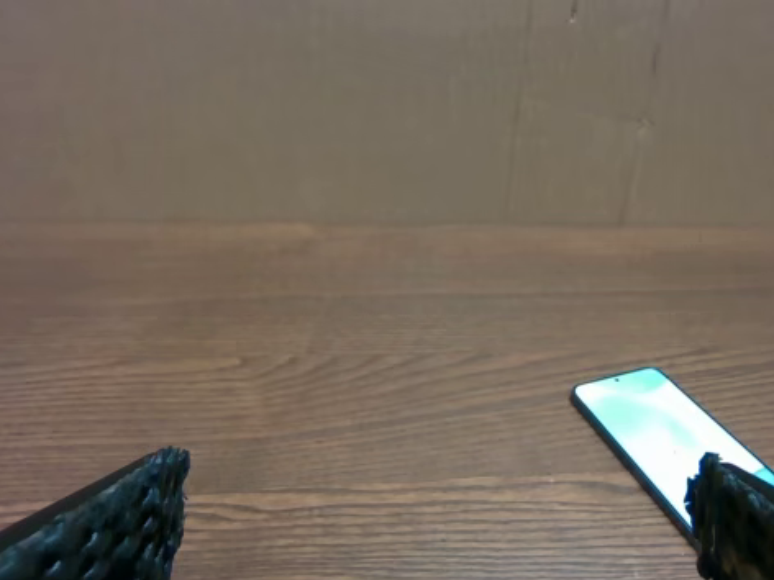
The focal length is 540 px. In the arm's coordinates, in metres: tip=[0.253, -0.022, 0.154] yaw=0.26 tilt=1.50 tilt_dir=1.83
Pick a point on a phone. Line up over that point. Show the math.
Phone: at (668, 451)
Spot straight below the gripper: below the image
Error right in the image ≈ 0.145 m
Error up in the image ≈ 0.166 m
Image right, in the arm's axes = (cos(yaw), sin(yaw)) = (cos(0.26), sin(0.26)) = (0.966, 0.257)
Image up, in the arm's axes = (-sin(yaw), cos(yaw)) = (-0.257, 0.966)
Move = error right · image right + error up · image up = 0.145 · (0.966, 0.257) + 0.166 · (-0.257, 0.966) = (0.097, 0.198) m
Target = tip + move = (0.253, -0.022) + (0.097, 0.198) = (0.350, 0.176) m
Length of the move = √(0.097² + 0.198²) = 0.220 m
Lined up already (within 0.02 m)? 0.220 ≥ 0.02, so no
